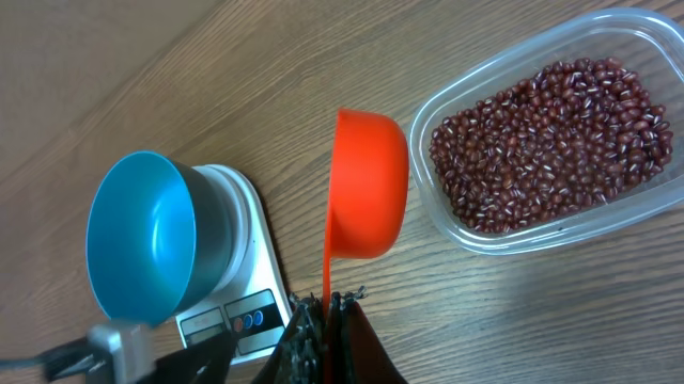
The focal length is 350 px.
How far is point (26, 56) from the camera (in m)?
0.451
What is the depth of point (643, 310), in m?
0.229
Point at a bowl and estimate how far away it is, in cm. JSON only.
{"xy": [633, 33], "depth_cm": 19.5}
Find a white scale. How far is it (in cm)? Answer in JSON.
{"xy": [246, 309], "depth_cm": 35.6}
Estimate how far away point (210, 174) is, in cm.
36.7
